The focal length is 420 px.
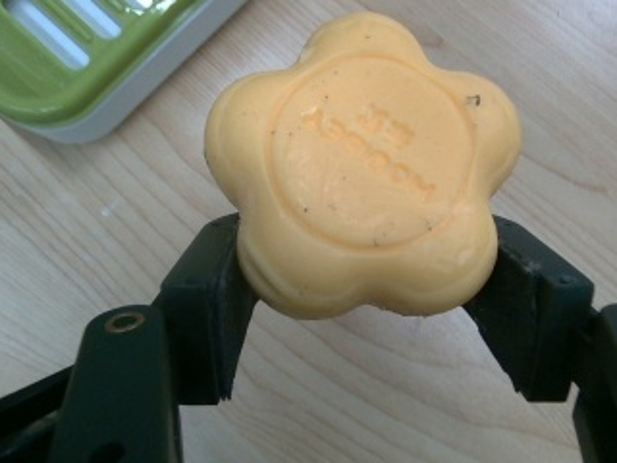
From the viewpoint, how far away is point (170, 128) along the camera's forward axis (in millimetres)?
174

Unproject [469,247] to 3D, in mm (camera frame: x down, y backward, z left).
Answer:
(2, -62, -24)

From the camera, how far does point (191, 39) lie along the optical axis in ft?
0.517

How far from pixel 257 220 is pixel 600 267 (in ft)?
0.527

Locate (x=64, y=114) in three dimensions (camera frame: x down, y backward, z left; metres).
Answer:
(-0.038, -0.140, 0.079)

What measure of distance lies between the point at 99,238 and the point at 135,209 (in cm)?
1.8

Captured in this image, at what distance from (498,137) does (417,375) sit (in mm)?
134

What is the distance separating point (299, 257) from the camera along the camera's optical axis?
0.208 feet

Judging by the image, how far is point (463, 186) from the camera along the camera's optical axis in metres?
0.061

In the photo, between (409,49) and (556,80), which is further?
(556,80)

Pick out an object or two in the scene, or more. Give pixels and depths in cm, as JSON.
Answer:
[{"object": "orange flower-shaped soap", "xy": [365, 164], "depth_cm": 6.2}]

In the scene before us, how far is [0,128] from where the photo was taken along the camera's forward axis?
174 millimetres

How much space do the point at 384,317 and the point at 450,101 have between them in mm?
127

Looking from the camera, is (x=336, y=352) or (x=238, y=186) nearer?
(x=238, y=186)

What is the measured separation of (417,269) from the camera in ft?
0.204

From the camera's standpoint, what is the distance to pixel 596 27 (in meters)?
0.172

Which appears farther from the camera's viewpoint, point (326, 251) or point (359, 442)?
point (359, 442)

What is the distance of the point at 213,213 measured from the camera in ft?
0.551
